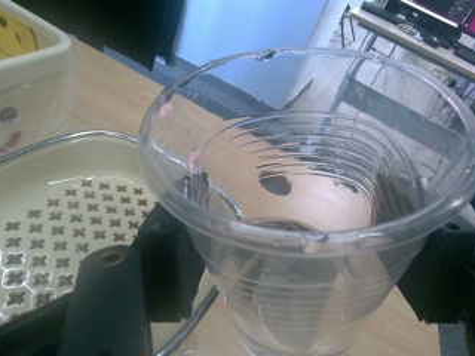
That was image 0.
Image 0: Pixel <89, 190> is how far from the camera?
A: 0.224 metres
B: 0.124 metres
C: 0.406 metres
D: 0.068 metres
A: 0.224 metres
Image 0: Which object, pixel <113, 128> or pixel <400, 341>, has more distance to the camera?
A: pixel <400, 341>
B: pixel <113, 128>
B: pixel <113, 128>
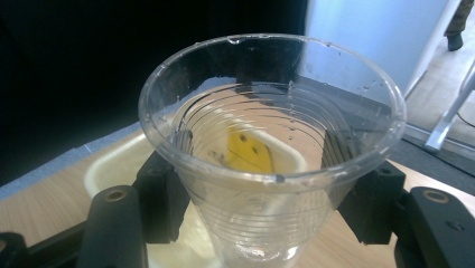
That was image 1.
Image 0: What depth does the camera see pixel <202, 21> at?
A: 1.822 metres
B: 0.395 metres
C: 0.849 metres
A: 1.822 metres
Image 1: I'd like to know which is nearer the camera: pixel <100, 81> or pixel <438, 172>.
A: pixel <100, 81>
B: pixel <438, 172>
A: pixel <100, 81>
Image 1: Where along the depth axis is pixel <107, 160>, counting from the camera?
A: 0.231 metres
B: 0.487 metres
A: 0.231 metres
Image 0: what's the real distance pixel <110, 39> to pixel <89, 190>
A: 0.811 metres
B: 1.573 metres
B: 1.573 metres
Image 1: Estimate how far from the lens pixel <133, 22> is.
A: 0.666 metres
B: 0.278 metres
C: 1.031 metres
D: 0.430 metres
C: 1.031 metres
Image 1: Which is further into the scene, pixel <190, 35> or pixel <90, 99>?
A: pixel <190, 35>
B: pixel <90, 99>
A: pixel <190, 35>
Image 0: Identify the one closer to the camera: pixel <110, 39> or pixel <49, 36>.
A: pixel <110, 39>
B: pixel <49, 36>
B: pixel <49, 36>
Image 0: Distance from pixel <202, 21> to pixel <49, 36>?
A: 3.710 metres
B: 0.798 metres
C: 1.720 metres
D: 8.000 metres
C: 1.720 metres
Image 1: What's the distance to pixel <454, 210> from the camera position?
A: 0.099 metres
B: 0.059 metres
B: 0.059 metres
